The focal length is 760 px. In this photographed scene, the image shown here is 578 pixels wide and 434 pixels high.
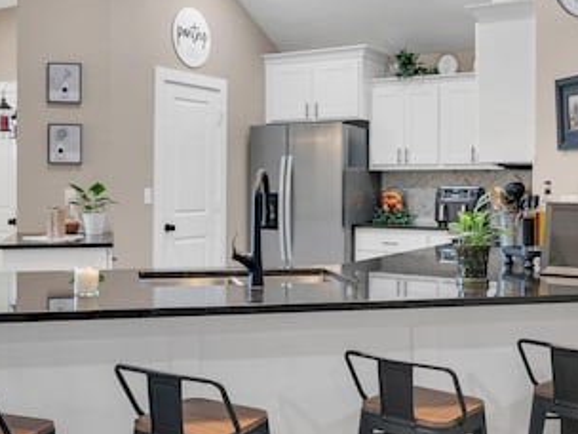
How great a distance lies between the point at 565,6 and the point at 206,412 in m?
2.13

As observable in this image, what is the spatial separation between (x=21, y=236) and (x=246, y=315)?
2.92m

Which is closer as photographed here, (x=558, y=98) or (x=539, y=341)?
(x=539, y=341)

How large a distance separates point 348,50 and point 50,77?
2.42m

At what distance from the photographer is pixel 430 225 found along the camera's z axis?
20.7 ft

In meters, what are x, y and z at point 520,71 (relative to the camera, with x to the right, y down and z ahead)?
(1.10, -0.70, 3.63)

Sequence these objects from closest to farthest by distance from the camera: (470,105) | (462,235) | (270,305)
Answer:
(270,305)
(462,235)
(470,105)

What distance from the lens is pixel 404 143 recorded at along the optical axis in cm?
616

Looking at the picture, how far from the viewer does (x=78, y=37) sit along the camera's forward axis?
5007 mm

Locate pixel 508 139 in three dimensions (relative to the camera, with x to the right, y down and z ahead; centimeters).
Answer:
(106, -37, 367)

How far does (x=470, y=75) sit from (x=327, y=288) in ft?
12.3

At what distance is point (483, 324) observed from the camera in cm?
264

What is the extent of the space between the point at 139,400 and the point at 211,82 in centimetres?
394

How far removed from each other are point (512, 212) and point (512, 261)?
235 mm

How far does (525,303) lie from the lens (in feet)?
8.09

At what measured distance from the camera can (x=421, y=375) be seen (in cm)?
265

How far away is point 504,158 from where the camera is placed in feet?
12.2

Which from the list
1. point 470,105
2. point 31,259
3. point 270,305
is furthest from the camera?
point 470,105

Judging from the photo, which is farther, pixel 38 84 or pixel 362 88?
pixel 362 88

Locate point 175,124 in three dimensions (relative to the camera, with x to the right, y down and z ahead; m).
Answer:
(-0.84, -0.68, 5.61)

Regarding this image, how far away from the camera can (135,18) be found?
522cm

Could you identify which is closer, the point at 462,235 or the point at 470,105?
the point at 462,235

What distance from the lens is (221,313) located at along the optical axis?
2.20 m
